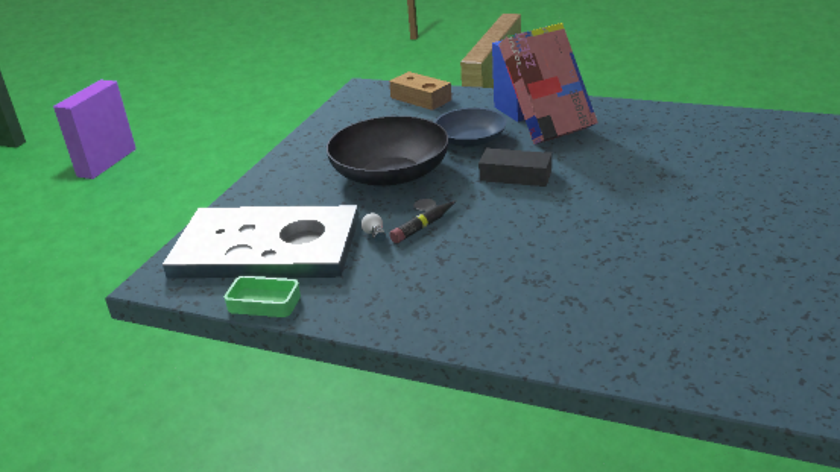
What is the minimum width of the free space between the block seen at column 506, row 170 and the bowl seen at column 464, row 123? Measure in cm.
3 centimetres
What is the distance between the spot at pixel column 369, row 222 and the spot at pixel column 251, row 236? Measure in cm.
13 centimetres
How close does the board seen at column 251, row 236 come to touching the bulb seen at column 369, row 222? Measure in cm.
1 centimetre
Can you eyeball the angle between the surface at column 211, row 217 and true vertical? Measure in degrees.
90 deg
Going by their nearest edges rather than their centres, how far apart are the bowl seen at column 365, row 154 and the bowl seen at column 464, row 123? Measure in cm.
1 centimetre
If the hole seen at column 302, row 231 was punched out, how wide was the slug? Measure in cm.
5 centimetres
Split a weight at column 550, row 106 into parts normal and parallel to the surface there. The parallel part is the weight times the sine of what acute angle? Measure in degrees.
54 deg
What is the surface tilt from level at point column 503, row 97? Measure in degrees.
90 deg
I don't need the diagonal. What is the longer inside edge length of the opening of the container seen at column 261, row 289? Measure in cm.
6 centimetres
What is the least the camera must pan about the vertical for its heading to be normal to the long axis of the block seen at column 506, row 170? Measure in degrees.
18 deg
